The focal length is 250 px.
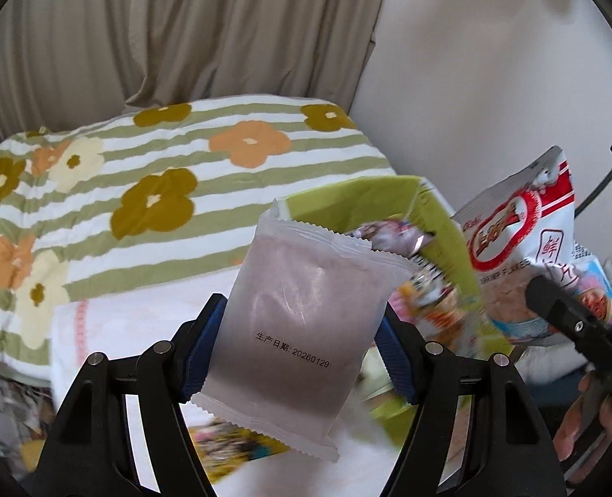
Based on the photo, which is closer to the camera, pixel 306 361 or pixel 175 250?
pixel 306 361

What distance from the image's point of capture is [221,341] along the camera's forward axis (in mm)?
96

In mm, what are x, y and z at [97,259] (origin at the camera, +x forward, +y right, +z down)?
(481, -543, 39)

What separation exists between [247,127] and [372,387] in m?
0.951

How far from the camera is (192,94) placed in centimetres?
97.1

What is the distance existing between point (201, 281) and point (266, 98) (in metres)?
1.009

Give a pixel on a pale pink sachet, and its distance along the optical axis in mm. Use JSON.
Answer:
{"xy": [299, 330], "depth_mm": 96}

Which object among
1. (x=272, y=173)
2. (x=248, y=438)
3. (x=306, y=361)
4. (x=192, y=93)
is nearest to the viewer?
(x=306, y=361)

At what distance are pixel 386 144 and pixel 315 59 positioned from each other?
23.36 inches

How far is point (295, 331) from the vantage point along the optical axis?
3.77 inches

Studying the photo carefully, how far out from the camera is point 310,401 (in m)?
0.094

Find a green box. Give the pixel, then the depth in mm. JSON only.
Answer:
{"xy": [433, 213], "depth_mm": 371}

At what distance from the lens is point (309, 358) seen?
3.70 inches

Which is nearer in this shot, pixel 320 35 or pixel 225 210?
pixel 225 210

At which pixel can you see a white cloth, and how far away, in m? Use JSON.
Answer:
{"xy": [137, 323], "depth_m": 0.290}

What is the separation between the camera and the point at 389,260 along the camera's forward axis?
10.4 centimetres

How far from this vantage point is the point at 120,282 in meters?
0.471

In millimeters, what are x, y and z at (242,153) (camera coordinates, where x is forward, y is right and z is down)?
(802, -221, -329)

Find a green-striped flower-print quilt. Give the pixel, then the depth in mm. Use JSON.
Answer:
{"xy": [137, 189], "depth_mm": 637}

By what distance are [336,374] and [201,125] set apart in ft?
3.350

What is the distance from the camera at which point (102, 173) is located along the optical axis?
637mm
